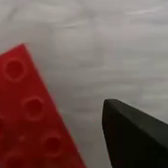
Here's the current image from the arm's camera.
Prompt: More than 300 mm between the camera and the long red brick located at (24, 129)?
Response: nope

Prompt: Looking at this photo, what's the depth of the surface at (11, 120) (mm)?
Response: approximately 117 mm

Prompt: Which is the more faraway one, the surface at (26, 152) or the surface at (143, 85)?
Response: the surface at (143, 85)

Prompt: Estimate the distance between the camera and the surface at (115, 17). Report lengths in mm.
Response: approximately 147 mm

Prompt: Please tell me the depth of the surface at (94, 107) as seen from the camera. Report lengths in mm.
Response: approximately 149 mm

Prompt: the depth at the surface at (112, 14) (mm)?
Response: approximately 146 mm

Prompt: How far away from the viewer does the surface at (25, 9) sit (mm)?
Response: approximately 137 mm

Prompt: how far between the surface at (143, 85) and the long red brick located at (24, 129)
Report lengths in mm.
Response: approximately 63 mm

